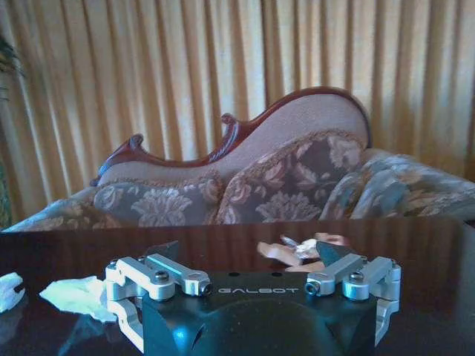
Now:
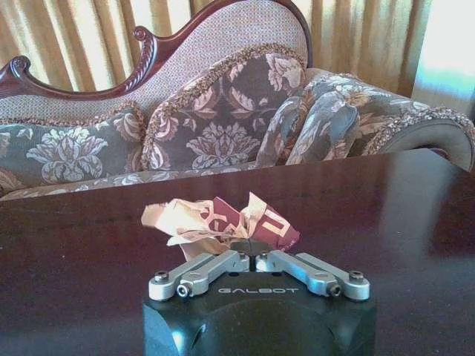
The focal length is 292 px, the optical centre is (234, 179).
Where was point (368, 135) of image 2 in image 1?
[420, 208]
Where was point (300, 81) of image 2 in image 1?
[359, 160]
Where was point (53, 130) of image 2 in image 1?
[152, 189]
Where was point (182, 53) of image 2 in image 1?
[257, 134]
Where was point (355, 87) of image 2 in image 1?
[411, 167]
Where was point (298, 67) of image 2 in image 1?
[358, 148]
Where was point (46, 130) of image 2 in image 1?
[148, 188]
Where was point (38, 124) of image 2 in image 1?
[143, 183]
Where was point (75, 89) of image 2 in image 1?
[167, 158]
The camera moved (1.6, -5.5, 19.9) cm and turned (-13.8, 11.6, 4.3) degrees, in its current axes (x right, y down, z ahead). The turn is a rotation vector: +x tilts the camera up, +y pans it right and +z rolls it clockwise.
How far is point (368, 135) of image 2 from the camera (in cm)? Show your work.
Match in image 1: (420, 208)
Lens distortion: small
With the camera's turn undone = (420, 208) rotated by (13.8, -11.6, -4.3) degrees = (346, 127)
Shift in x = 346 - 368 = -22 px
Pixels from centre = 346 - 234 = 112 px
Depth = (focal length * move right - pixels from centre * move ahead) / shift = (292 * 1.6 - 112 * 19.9) / (-22) = (467.2 - 2228.8) / (-22) = -1761.6 / (-22) = 80.1 cm
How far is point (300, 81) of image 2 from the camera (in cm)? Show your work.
Match in image 1: (359, 160)
Lens distortion: small
With the camera's turn undone = (359, 160) rotated by (13.8, -11.6, -4.3) degrees = (293, 83)
Shift in x = 293 - 300 = -7 px, too small to triangulate
Estimated depth: about 123.3 cm
